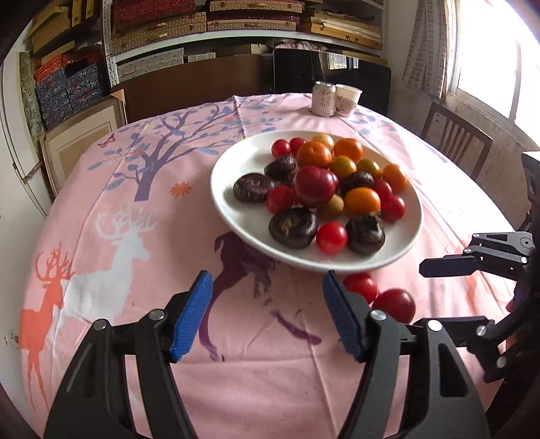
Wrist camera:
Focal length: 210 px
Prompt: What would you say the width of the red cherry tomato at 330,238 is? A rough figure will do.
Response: 3 cm

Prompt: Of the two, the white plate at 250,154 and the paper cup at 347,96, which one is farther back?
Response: The paper cup

